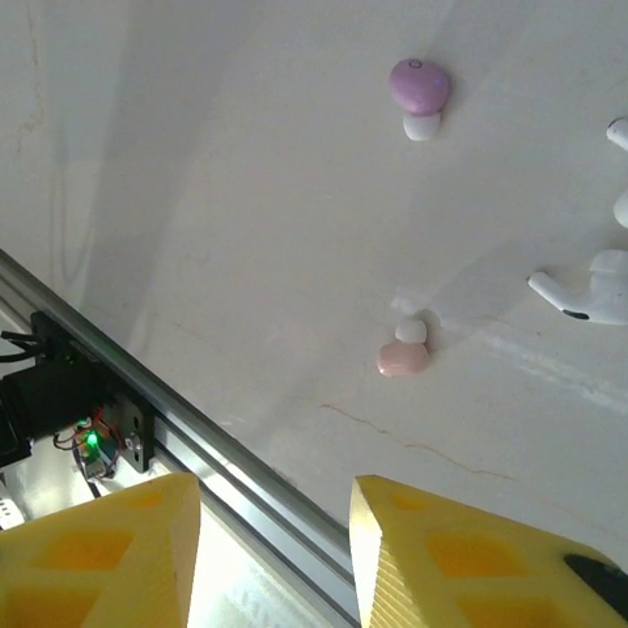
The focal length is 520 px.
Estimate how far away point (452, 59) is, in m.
0.17
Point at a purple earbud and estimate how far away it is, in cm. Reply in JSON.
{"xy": [420, 85], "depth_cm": 17.3}
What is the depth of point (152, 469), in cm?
41.6
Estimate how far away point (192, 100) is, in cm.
27.0
